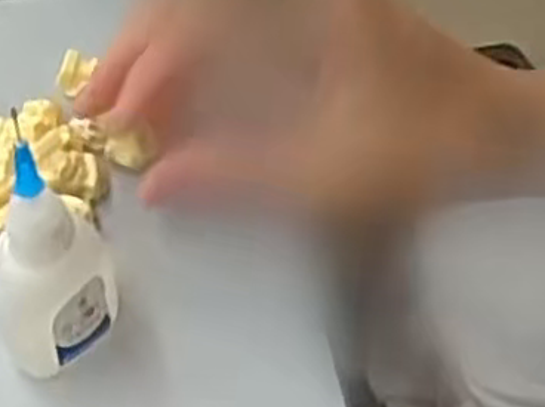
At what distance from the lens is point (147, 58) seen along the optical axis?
306mm

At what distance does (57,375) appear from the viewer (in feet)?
0.97

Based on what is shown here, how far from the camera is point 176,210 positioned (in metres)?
0.32

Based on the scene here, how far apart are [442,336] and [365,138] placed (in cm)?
53.7

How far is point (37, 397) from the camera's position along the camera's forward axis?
29.4 centimetres

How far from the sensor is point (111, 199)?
1.084 feet

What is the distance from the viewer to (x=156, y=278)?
1.024ft

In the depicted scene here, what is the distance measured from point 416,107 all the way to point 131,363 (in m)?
0.11

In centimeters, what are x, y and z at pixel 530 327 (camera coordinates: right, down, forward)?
(18.3, 8.7, 78.2)

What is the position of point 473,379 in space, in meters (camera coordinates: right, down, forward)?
(0.144, 0.127, 0.795)

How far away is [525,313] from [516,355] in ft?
0.12

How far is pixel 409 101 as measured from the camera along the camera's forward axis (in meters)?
0.30

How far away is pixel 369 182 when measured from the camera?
12.52 inches

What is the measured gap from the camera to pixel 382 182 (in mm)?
319

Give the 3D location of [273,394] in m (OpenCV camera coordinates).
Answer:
(0.000, 0.052, 0.293)
